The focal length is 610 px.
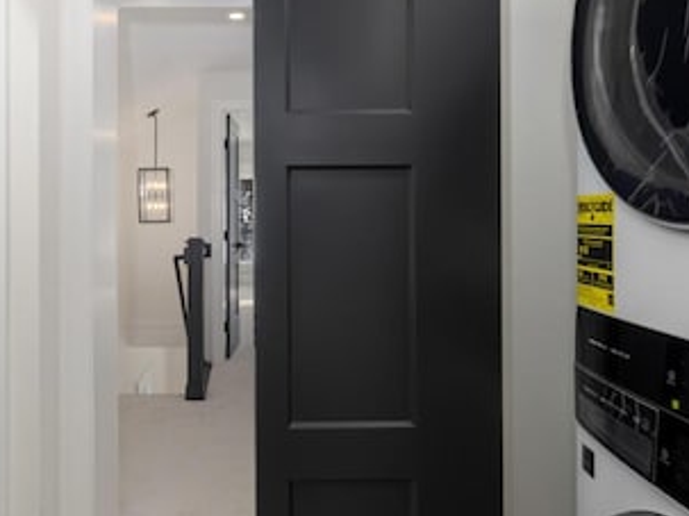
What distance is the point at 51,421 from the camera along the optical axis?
1867 mm

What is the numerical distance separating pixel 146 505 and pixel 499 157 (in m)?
2.46

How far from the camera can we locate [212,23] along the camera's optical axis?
4117 millimetres

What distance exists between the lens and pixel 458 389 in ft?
3.92

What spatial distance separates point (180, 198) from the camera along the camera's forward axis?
17.2 ft

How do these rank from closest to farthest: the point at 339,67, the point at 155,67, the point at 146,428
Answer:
the point at 339,67 < the point at 146,428 < the point at 155,67

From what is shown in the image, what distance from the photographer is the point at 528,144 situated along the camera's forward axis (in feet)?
3.76

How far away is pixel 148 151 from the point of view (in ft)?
16.9

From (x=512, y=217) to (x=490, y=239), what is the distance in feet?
0.21

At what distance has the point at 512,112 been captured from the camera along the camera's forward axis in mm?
1155

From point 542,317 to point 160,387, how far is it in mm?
4108

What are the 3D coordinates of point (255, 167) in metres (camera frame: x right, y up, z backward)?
(-0.17, 0.17, -1.13)

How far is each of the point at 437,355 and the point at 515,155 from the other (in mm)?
392

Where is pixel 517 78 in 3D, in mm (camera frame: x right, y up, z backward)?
(303, 331, -1148)

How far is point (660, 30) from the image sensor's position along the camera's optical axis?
81cm

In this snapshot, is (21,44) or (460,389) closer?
(460,389)

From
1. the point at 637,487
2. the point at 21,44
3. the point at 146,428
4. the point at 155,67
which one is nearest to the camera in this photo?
the point at 637,487

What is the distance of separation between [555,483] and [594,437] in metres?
0.19

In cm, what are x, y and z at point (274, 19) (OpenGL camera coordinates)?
(-13, 44, -109)

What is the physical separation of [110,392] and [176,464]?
4.00 ft

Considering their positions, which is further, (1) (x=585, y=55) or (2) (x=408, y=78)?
(2) (x=408, y=78)

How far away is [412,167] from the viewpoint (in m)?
1.15

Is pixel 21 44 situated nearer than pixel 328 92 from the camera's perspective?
No
